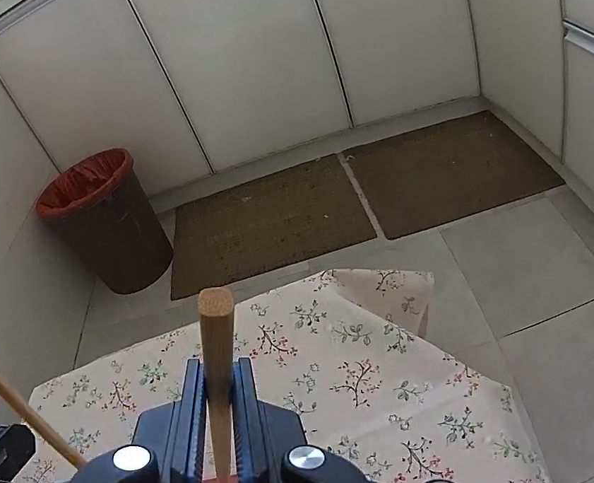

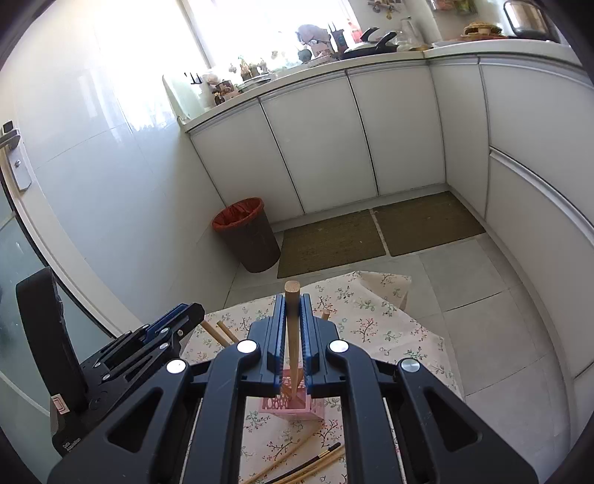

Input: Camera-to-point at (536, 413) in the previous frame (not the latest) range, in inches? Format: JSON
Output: {"answer_in": 22.7}
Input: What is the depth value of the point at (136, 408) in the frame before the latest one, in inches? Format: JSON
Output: {"answer_in": 18.1}
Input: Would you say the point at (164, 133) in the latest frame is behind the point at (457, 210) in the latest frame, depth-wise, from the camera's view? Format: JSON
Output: {"answer": false}
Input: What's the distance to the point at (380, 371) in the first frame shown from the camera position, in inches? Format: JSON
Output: {"answer_in": 17.2}
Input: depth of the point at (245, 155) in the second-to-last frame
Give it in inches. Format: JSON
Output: {"answer_in": 45.8}
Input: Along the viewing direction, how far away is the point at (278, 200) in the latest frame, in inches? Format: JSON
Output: {"answer_in": 46.1}
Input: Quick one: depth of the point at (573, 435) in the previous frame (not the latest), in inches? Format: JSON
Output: {"answer_in": 20.8}
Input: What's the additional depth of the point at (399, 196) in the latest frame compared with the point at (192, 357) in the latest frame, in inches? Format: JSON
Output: {"answer_in": 23.9}
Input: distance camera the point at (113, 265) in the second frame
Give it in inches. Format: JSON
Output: {"answer_in": 20.0}
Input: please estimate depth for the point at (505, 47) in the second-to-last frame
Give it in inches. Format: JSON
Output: {"answer_in": 35.0}
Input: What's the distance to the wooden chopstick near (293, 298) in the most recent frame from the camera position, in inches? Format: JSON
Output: {"answer_in": 4.7}
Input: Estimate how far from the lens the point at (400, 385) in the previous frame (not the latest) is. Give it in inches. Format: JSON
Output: {"answer_in": 16.5}
